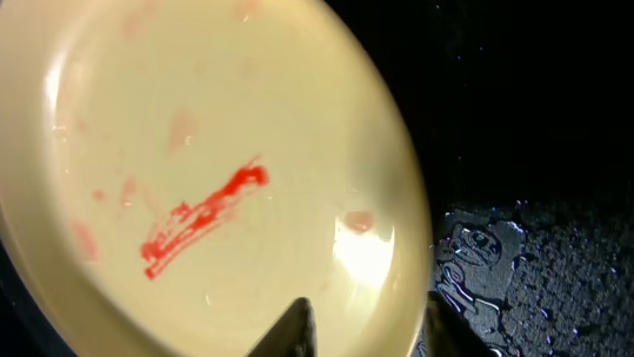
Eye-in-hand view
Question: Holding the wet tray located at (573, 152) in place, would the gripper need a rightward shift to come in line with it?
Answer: Yes.

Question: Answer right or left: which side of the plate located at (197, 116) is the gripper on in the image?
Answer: Right.

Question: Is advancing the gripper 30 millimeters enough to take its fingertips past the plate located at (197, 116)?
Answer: No.

